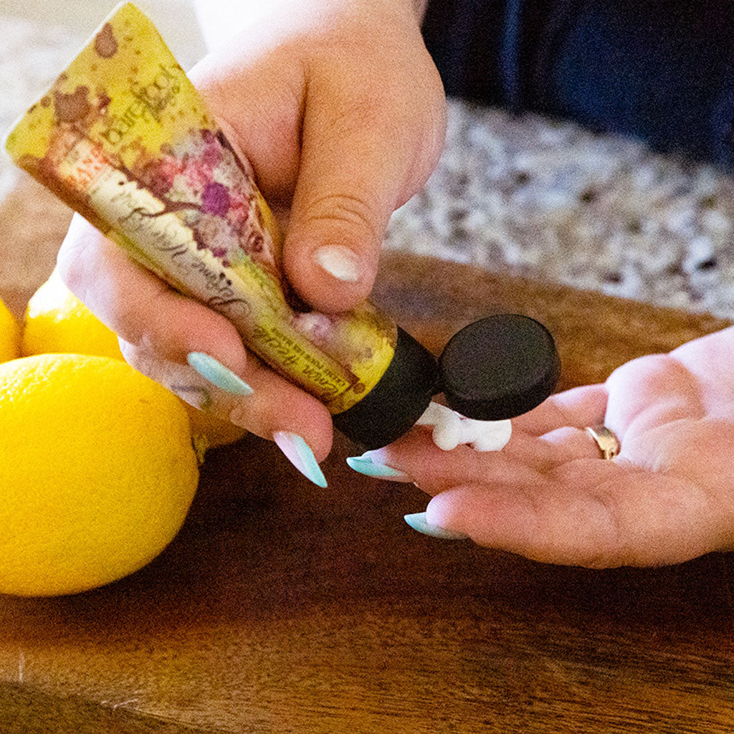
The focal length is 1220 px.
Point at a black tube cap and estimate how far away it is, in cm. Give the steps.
Pixel: (393, 397)
Opposite edges: (358, 442), (429, 352)
Apparent span = √((429 − 358)² + (442 − 352)²) = 115 px
True span ≈ 2.7 cm
Depth = focal length × true span / apparent span = 1220 × 2.7 / 115 = 28.6 cm
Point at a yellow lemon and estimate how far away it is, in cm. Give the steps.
Pixel: (101, 340)
Opposite edges: (29, 301), (236, 439)
Apparent span = √((236 − 29)² + (439 − 301)²) = 249 px
True span ≈ 7.0 cm
Depth = focal length × true span / apparent span = 1220 × 7.0 / 249 = 34.3 cm
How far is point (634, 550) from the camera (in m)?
0.31
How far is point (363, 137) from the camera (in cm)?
31.2
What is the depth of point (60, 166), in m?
0.23
